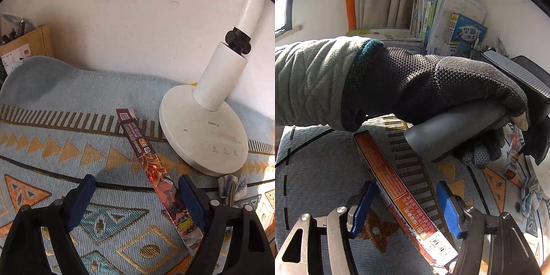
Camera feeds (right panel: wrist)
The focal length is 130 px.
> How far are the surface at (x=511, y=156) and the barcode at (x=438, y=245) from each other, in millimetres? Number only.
170
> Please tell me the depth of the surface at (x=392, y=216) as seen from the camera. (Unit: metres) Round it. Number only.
0.10
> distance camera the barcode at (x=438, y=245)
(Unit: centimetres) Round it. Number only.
7
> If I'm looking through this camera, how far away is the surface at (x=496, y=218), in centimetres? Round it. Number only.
6
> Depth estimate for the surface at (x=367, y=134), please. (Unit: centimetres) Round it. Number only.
13
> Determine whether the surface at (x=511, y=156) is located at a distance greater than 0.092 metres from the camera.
Yes
